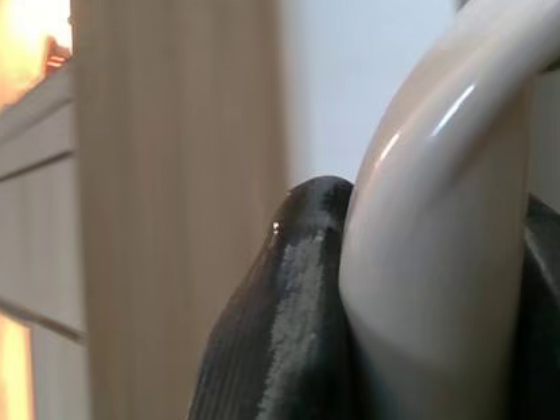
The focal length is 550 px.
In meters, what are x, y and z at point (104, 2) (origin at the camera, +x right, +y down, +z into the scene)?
(-0.298, -0.356, 0.951)

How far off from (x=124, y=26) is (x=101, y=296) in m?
0.472

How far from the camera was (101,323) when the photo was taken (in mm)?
978

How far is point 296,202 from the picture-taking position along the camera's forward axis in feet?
0.245

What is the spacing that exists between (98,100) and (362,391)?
971 mm

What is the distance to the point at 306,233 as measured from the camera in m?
0.068

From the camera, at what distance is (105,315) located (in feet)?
3.223

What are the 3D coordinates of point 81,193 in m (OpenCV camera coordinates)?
(-0.331, -0.029, 0.949)

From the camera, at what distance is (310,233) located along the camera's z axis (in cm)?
6.8

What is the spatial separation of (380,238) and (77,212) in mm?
957

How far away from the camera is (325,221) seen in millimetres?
70

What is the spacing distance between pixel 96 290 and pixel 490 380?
98.0cm

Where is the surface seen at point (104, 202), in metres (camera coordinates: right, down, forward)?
(-0.301, -0.014, 0.972)

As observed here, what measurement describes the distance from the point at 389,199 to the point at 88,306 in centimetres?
98.4

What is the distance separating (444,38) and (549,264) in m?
0.029

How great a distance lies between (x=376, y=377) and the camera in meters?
0.061

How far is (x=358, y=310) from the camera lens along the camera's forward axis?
0.059 metres

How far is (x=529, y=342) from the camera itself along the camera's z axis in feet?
0.193
